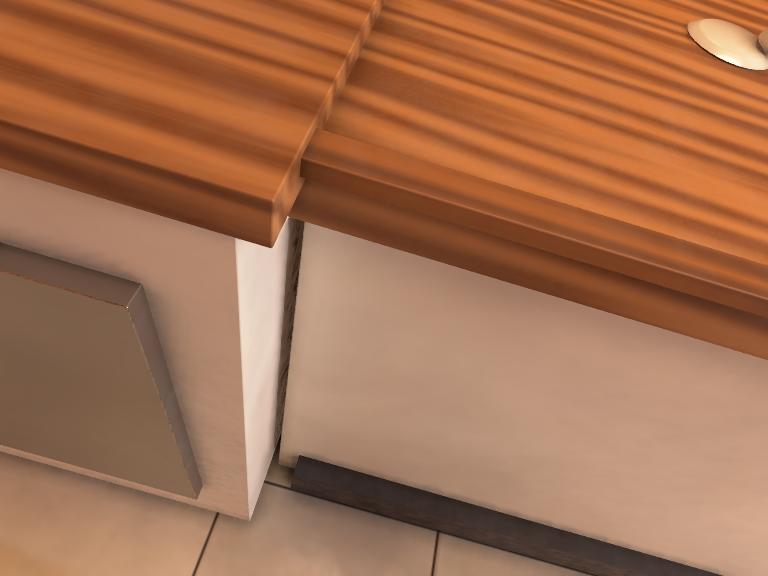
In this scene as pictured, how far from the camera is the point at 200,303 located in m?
0.52

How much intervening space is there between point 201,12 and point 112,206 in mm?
187

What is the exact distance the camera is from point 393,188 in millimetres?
387

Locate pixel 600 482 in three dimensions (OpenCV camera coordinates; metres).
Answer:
(0.427, 0.383, 1.016)

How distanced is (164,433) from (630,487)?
859 mm

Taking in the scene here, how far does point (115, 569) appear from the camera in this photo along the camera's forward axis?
1.16 metres

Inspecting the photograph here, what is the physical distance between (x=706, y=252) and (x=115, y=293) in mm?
526

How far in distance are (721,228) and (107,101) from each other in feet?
1.70

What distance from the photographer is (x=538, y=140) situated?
492 mm

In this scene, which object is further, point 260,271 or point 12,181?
point 260,271

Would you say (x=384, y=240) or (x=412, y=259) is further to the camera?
(x=412, y=259)

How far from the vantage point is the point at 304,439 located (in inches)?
46.31

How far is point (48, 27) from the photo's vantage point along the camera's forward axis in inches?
15.64

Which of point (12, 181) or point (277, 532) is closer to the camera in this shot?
point (12, 181)

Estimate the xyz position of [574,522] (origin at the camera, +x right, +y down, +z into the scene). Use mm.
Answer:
(453, 558, 1226)

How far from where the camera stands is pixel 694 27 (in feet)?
2.33

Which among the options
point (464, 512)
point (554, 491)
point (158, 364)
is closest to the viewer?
point (158, 364)

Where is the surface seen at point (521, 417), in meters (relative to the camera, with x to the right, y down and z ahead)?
(0.234, 0.220, 0.877)

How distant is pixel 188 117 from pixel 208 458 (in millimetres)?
725

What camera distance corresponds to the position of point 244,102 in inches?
15.41

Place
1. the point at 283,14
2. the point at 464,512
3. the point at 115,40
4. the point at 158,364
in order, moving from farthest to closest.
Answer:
the point at 464,512
the point at 158,364
the point at 283,14
the point at 115,40

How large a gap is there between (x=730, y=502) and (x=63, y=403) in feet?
3.81

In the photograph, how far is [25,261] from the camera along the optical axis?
500mm
